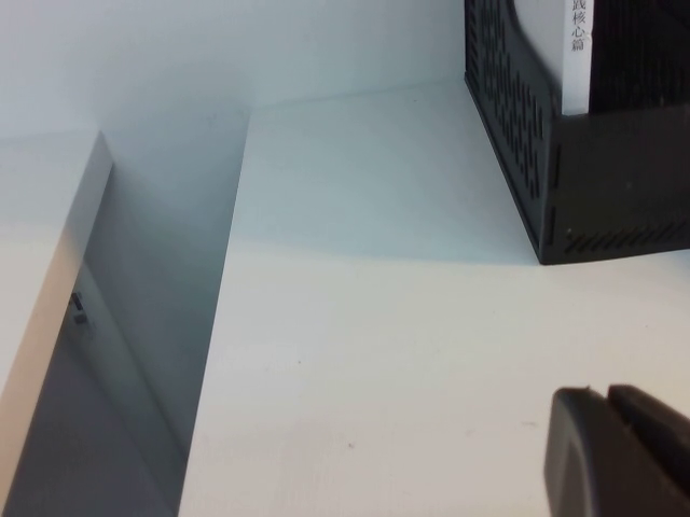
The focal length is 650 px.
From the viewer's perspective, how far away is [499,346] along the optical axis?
0.33 m

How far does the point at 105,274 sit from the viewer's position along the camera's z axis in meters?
0.66

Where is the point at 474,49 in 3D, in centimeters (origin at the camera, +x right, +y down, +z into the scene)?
(10.2, -17.2, 50.3)

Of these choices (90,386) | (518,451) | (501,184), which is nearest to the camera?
(518,451)

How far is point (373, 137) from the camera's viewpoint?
1.648 feet

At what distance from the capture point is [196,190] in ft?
1.99

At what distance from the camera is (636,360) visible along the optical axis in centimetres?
31.1

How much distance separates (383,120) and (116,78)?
0.22 metres

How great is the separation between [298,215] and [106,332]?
262 mm

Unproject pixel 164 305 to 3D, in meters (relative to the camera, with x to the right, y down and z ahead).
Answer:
(-0.186, 0.034, 0.688)

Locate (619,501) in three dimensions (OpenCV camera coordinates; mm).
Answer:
(31, 26, 74)

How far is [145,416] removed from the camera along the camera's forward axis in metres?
0.67

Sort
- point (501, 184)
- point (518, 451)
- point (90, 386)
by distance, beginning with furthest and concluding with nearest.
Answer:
point (90, 386)
point (501, 184)
point (518, 451)

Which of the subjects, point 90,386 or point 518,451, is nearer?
point 518,451

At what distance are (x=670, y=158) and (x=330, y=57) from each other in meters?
0.30

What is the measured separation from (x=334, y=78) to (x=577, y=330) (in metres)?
0.32

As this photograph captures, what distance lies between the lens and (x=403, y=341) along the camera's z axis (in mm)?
333

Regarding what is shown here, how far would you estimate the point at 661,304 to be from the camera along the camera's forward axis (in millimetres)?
337

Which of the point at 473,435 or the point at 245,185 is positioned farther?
the point at 245,185

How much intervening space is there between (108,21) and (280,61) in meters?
0.14

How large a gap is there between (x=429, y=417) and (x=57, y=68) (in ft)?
1.38

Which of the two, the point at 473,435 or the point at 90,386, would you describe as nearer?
the point at 473,435

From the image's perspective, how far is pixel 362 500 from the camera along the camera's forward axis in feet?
0.88
